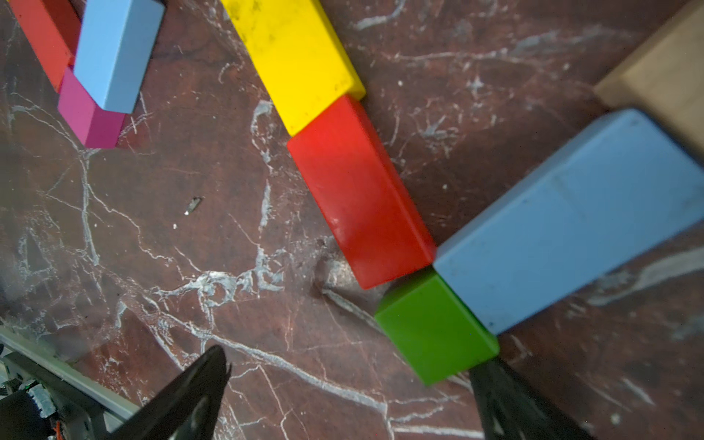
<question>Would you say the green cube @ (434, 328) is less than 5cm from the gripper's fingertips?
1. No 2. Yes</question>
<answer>2</answer>
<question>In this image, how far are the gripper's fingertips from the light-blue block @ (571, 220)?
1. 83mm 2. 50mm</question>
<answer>1</answer>
